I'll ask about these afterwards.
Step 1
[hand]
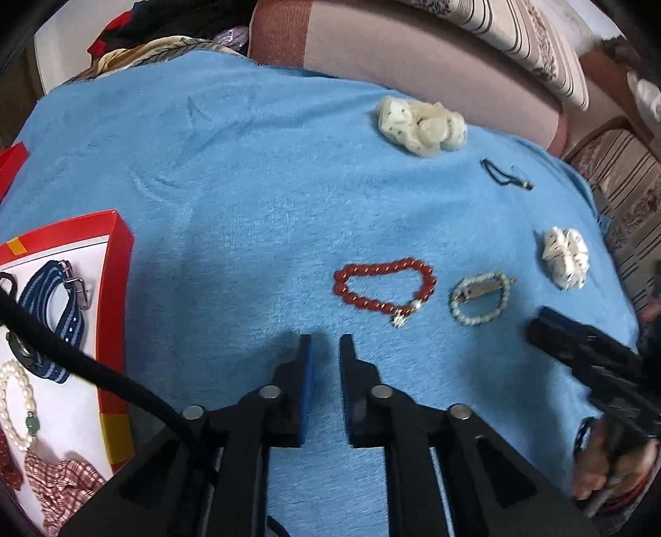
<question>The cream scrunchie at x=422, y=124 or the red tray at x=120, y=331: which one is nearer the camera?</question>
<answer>It looks like the red tray is nearer.</answer>
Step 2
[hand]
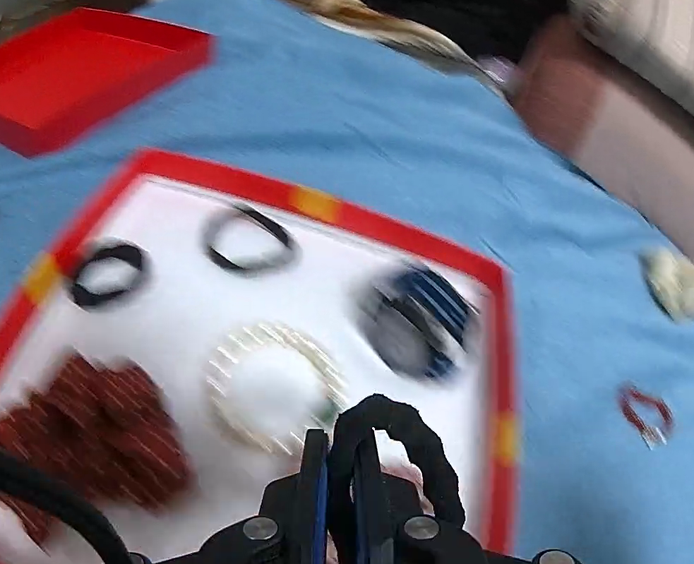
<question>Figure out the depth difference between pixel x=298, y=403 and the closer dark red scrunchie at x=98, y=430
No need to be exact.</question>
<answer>About 6 cm further away.</answer>
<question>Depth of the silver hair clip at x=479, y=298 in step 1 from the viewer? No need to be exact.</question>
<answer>Somewhere near 17 cm.</answer>
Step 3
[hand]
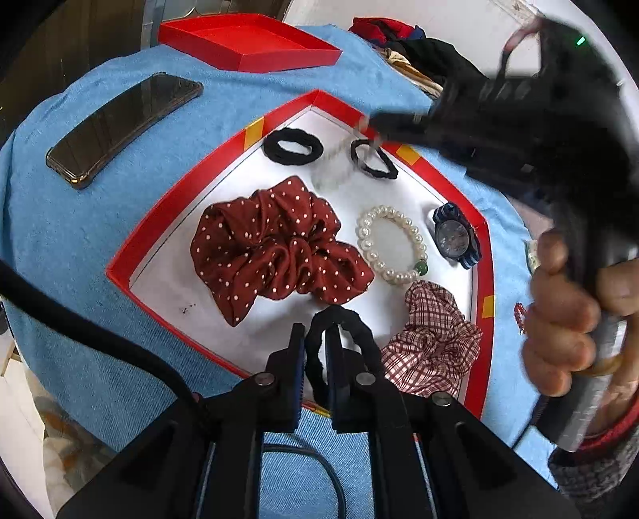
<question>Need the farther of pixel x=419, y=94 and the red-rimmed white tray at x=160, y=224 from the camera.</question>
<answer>Pixel x=419, y=94 is farther.</answer>
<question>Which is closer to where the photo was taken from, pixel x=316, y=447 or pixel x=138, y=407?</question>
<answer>Should be pixel x=138, y=407.</answer>
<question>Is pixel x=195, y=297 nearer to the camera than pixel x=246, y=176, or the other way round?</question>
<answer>Pixel x=195, y=297, I think.</answer>
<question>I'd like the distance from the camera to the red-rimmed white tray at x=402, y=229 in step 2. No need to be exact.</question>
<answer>Looks like 28 cm.</answer>
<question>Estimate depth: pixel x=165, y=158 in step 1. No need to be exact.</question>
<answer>I'd estimate 17 cm.</answer>
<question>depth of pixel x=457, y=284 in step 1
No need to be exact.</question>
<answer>The depth is 17 cm.</answer>
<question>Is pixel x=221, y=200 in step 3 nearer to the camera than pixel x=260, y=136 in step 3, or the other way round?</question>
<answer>Pixel x=221, y=200 in step 3 is in front.</answer>
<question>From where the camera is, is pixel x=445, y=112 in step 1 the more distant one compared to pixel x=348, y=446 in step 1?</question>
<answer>yes</answer>
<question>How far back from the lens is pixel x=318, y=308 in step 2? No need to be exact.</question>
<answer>It's 25 cm away.</answer>
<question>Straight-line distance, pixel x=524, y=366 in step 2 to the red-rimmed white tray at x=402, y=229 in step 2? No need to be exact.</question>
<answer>Straight line: 12 cm.</answer>
